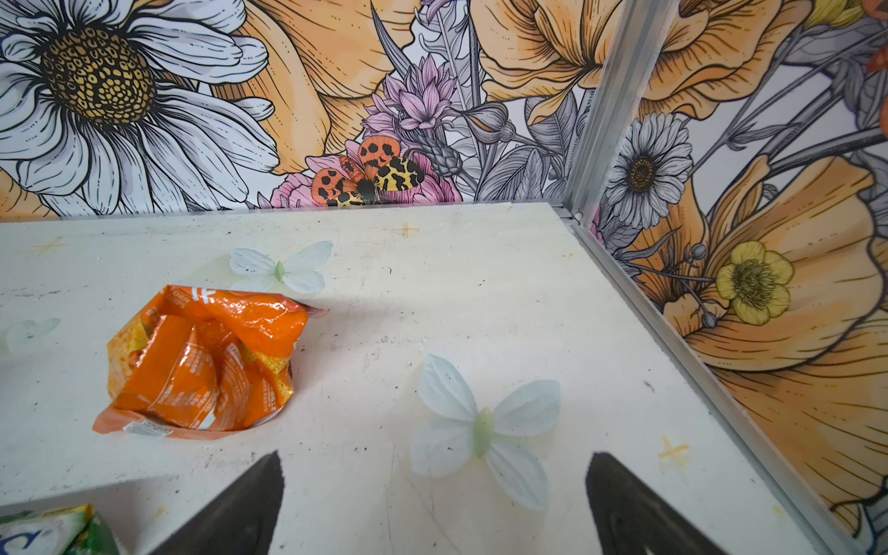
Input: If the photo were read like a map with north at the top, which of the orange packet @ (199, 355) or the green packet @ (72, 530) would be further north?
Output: the orange packet
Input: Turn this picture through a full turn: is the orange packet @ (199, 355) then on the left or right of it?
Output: left
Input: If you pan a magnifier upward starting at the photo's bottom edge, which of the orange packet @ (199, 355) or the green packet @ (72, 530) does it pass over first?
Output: the green packet
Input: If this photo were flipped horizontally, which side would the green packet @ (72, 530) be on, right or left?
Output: right
